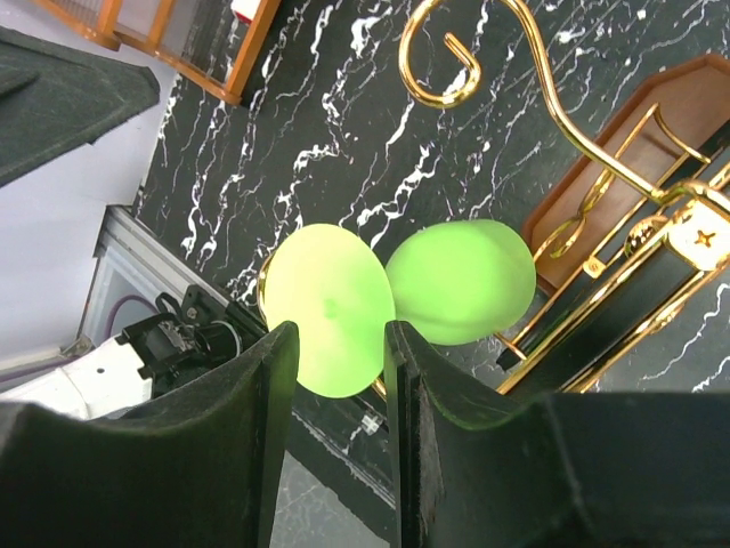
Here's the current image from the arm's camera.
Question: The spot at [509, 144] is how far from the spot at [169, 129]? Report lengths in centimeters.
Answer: Looks like 46.9 cm.

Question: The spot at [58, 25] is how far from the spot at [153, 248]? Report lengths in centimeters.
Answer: Looks like 29.3 cm.

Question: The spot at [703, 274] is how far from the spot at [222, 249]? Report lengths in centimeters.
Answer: Looks like 55.8 cm.

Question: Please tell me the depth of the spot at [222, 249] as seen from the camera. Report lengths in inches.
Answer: It's roughly 23.6 in from the lens.

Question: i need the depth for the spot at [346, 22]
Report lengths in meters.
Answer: Maybe 0.481 m.

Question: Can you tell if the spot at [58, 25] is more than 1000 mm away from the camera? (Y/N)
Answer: N.

